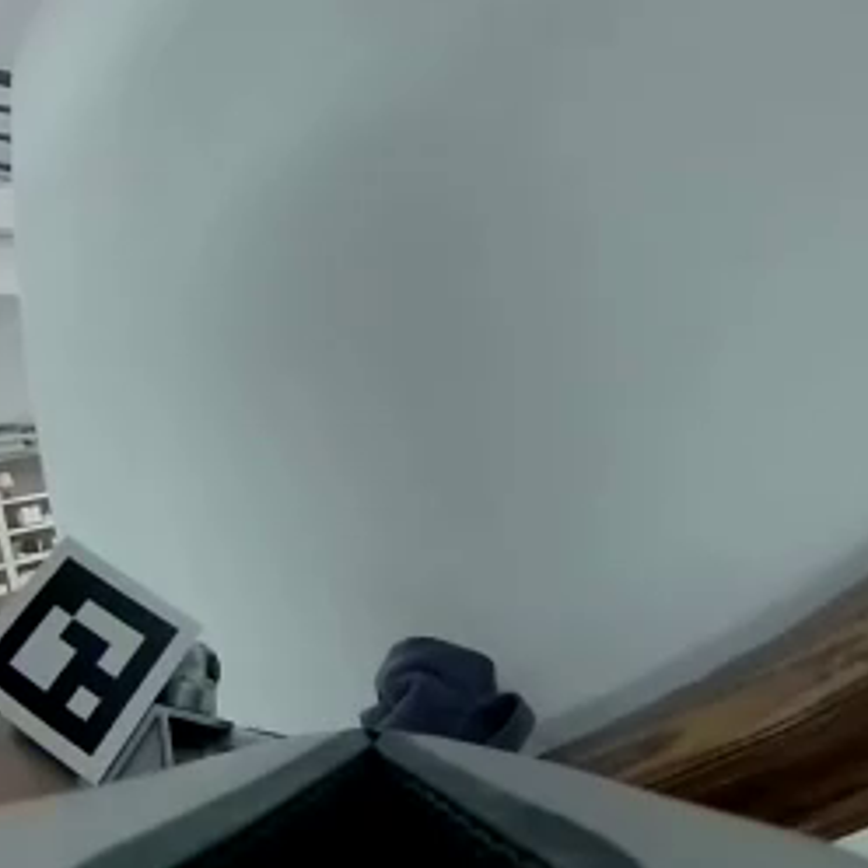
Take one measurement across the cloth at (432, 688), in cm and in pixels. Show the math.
Real size ≈ 7.1 cm
Opposite edges: (374, 679), (523, 702)
Size in pixels = √((523 − 374)² + (702 − 679)²) = 151 px
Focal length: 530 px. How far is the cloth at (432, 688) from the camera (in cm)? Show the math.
Depth = focal length × real size ÷ size in pixels = 530 × 7.1 ÷ 151 = 24.9 cm
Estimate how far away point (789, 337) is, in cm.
17.2
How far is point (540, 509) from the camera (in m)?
0.25
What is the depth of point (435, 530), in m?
0.29
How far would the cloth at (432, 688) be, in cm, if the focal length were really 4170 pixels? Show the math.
Depth = focal length × real size ÷ size in pixels = 4170 × 7.1 ÷ 151 = 196.1 cm
